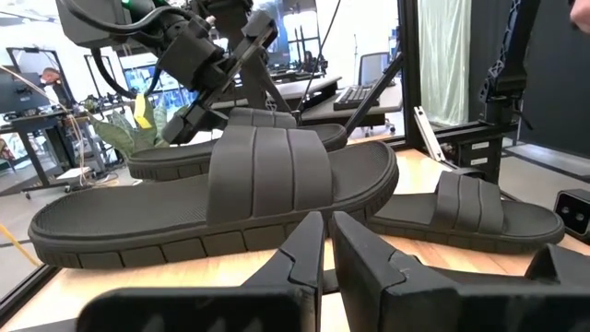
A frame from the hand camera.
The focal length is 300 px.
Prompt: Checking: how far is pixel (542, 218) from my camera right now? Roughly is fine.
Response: 37 cm or so.

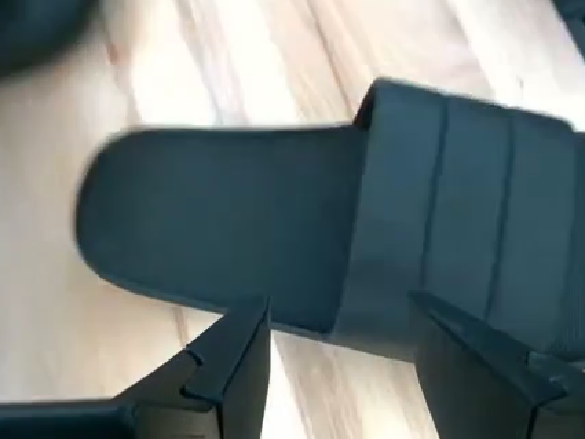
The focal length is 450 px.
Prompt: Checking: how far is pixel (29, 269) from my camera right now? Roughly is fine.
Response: 26 cm or so.

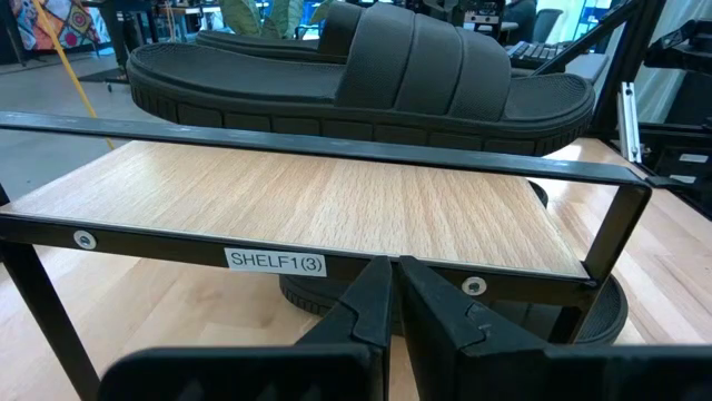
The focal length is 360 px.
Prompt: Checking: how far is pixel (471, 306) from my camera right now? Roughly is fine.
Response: 7 cm or so.

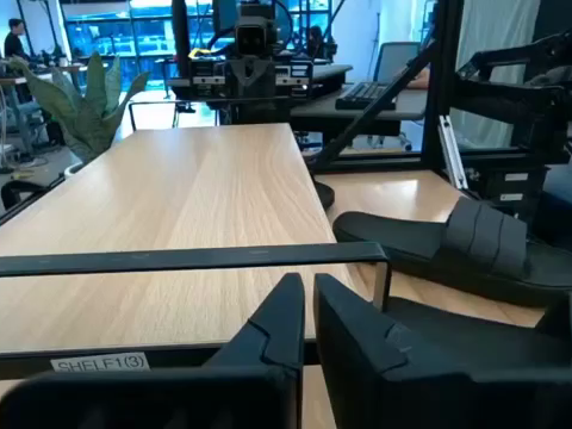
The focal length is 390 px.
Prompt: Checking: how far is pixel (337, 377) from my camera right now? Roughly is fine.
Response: 8 cm or so.

